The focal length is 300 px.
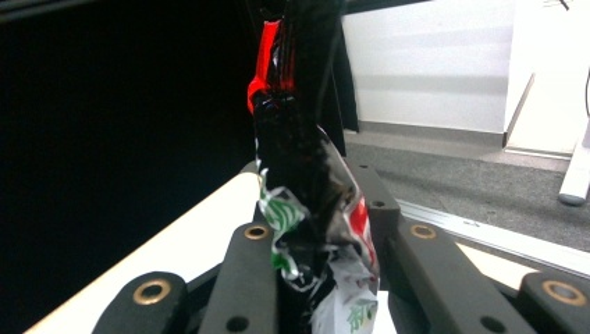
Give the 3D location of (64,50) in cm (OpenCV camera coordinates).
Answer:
(-64.2, -32.4, 83.9)

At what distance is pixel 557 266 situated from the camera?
2.918 feet

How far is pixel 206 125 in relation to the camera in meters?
1.217

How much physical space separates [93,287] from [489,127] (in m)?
1.565

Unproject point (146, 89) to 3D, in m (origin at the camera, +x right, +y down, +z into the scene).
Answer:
(-0.500, -0.260, 1.020)

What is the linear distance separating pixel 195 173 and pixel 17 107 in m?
0.573

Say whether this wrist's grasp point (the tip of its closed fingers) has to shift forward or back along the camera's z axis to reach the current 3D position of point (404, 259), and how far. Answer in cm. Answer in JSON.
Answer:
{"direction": "back", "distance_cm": 4.5}

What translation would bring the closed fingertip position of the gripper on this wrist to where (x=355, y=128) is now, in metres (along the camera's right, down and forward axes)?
(0.364, -0.238, 1.738)

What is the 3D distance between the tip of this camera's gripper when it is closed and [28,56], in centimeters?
102.1

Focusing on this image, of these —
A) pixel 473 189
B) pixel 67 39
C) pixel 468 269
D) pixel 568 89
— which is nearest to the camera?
pixel 468 269

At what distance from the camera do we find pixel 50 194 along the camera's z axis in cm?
88.3

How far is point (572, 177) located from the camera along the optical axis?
1093 mm

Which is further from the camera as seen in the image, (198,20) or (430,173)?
(430,173)

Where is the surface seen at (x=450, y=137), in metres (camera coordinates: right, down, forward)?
(0.784, -0.149, 1.518)

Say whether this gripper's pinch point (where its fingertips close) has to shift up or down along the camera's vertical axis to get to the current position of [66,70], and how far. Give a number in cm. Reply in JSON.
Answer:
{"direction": "up", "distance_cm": 28.0}

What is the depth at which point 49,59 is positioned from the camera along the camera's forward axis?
81.9cm

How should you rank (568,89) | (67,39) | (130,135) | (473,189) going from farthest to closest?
1. (568,89)
2. (473,189)
3. (130,135)
4. (67,39)

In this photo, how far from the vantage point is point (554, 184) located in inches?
45.03

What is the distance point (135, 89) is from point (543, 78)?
2.155 meters

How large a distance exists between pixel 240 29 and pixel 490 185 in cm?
119.7

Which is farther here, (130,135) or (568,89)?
(568,89)

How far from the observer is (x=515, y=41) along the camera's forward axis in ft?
3.837

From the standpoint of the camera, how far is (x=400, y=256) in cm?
6.9

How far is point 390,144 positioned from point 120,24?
4.336ft

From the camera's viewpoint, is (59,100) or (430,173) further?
(430,173)

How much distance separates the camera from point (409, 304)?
0.216 feet

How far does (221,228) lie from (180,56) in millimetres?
862
